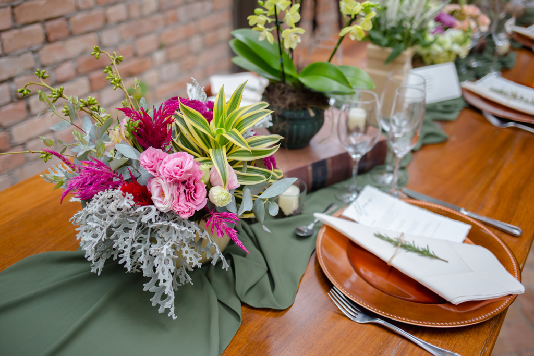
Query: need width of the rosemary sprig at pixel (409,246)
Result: 1.6 cm
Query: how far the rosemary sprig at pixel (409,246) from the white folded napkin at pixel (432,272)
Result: 5.5 cm
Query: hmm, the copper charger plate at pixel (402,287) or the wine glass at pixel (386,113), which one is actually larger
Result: the copper charger plate
